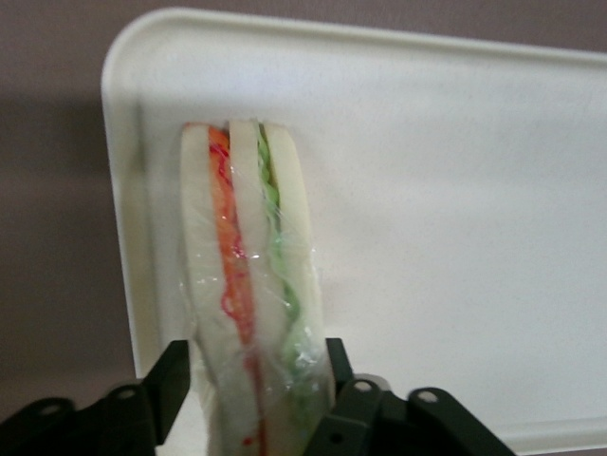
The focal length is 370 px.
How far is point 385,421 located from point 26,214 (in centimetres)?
17.9

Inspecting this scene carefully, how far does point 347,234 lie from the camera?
7.71 inches

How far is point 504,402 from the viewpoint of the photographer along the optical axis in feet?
0.855

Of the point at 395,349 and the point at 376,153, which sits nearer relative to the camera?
the point at 376,153

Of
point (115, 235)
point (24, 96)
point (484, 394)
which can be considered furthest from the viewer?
point (484, 394)

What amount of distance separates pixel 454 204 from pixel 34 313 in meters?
0.229

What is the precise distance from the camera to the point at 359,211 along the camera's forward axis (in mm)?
193

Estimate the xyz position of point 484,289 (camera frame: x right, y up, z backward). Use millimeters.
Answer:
(108, -34, -223)

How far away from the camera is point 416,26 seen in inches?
6.53

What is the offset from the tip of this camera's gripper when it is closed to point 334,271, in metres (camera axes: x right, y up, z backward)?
(0.028, 0.031, -0.039)

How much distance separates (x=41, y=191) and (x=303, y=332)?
0.140 meters

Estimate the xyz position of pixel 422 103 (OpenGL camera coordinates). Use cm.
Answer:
(5.7, 6.3, -17.8)

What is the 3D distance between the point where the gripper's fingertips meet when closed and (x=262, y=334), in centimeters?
4.4

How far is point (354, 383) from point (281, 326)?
1.18 inches

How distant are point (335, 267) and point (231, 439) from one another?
107 mm

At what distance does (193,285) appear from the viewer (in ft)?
0.422

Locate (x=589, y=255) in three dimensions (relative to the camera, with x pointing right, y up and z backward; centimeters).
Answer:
(17.5, -1.4, -22.6)

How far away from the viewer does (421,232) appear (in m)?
0.203

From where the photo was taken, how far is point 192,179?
14.3 centimetres

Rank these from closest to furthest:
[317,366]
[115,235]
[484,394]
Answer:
[317,366]
[115,235]
[484,394]

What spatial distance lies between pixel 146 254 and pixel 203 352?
85mm

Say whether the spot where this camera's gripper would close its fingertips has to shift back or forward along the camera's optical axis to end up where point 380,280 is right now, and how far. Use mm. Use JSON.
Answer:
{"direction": "forward", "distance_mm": 46}

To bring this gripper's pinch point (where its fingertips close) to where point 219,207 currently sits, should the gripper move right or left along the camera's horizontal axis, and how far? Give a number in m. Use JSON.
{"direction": "left", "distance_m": 0.021}

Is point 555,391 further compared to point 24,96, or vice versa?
point 555,391

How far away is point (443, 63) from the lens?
0.173 metres

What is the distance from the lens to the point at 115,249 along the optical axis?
0.603ft

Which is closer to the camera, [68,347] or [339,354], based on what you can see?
[339,354]
